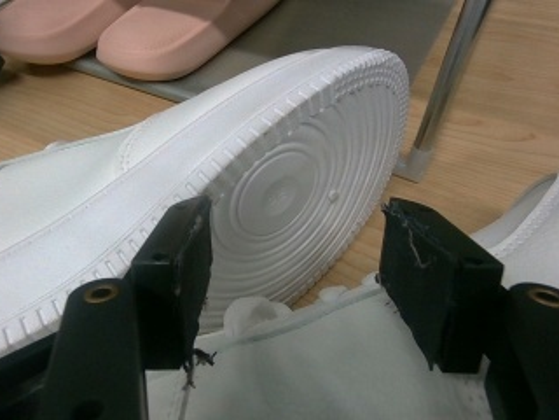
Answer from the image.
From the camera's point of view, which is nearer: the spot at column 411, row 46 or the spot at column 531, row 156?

the spot at column 531, row 156

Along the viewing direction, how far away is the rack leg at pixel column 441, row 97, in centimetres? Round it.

approximately 19 centimeters

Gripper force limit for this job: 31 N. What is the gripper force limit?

The gripper force limit is 31 N.

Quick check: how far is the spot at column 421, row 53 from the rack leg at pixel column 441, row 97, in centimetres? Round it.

approximately 14 centimeters

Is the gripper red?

No, the gripper is black.

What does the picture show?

A black two-jawed gripper is near white shoes, one with its sole showing, with pink footwear on a grey rack above a wood-look surface.

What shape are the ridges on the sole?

They form concentric circles.

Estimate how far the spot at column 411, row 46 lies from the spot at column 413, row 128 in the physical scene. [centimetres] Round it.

approximately 10 centimeters

